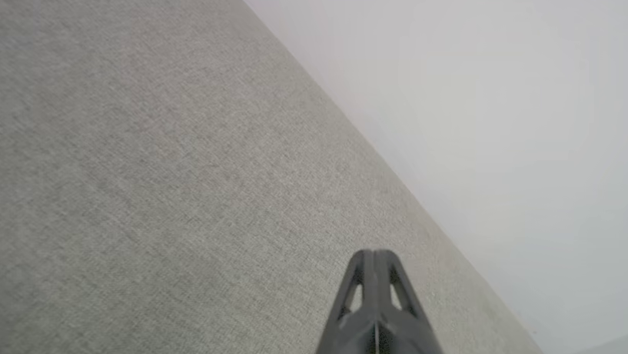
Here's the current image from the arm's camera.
less depth (the point at (28, 273) vs the point at (621, 159)): the point at (28, 273)
depth excess of the point at (620, 187) over the point at (192, 259): 35.0 cm
camera depth of the point at (397, 80): 57.0 cm
measured depth of the point at (311, 302): 22.3 cm
